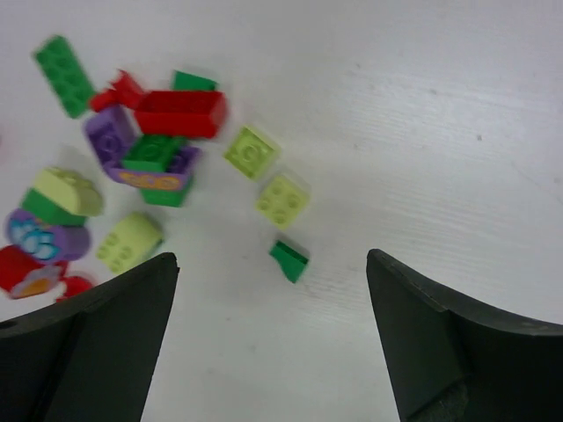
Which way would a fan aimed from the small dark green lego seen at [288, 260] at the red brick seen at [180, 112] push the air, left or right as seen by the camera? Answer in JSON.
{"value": "left"}
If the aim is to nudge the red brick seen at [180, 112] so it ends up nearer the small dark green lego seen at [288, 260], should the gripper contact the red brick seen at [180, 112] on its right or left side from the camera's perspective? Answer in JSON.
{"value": "left"}
